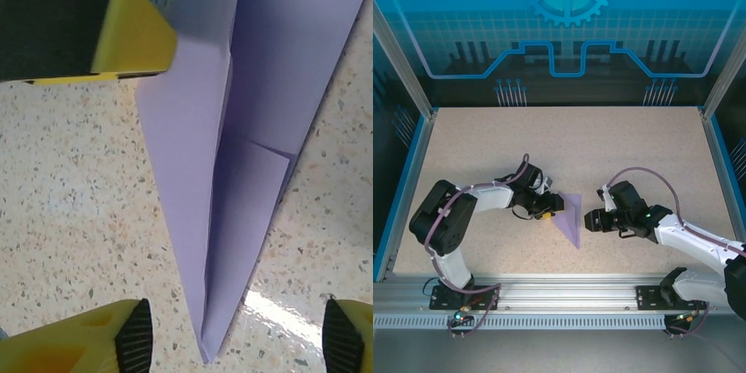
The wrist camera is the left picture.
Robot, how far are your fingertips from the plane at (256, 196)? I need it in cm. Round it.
Around 9 centimeters
